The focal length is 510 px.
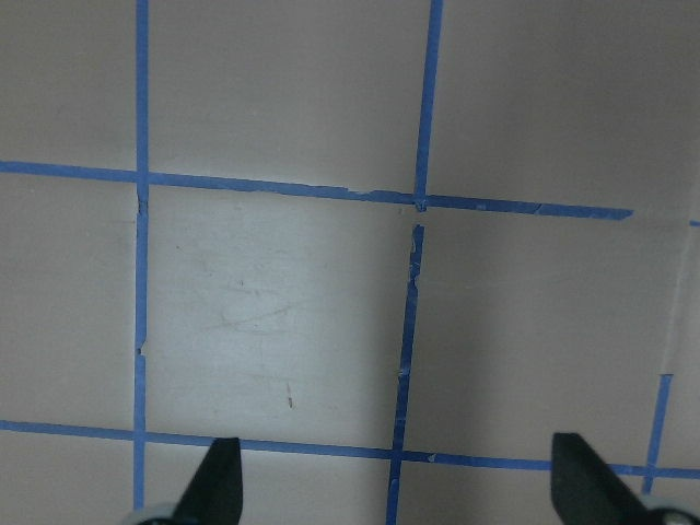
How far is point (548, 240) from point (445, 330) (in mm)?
120

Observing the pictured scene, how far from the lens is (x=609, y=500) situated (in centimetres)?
11.1

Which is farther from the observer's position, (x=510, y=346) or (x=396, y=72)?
(x=510, y=346)

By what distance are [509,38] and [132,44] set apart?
0.310 metres

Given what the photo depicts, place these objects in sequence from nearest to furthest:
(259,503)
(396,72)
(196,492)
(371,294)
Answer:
(196,492) → (396,72) → (371,294) → (259,503)

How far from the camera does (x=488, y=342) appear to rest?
0.460 m

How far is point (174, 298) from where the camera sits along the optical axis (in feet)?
1.485

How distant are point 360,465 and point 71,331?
292 millimetres

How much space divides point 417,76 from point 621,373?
1.064 feet

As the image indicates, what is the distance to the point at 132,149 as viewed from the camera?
1.416 feet

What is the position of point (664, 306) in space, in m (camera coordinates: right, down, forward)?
(0.280, 0.038, 0.455)

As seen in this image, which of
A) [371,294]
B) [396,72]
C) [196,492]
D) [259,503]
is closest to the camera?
[196,492]

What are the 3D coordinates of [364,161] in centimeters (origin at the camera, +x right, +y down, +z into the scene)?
(1.0, -8.8, 43.4)

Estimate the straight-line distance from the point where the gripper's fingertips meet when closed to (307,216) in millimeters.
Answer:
303

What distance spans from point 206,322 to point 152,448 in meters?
0.135

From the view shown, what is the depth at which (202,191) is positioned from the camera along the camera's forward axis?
438 mm

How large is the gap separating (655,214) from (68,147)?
51.0cm

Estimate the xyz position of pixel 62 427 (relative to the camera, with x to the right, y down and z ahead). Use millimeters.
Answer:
(-271, 152, 472)

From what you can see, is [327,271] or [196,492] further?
[327,271]

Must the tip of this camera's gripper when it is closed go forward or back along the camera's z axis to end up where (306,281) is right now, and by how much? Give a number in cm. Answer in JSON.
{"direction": "forward", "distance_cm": 29.0}

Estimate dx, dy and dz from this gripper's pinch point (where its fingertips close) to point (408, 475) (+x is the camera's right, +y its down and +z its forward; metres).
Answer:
(0.040, 0.142, 0.320)

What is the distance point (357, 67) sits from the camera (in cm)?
42.1

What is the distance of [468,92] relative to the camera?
0.425 m

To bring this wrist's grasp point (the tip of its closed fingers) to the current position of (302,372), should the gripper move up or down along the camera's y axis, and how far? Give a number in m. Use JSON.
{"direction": "down", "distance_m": 0.041}

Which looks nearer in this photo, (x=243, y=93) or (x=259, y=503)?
(x=243, y=93)

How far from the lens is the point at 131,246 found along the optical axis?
17.53 inches

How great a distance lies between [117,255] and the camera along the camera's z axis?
17.57 inches
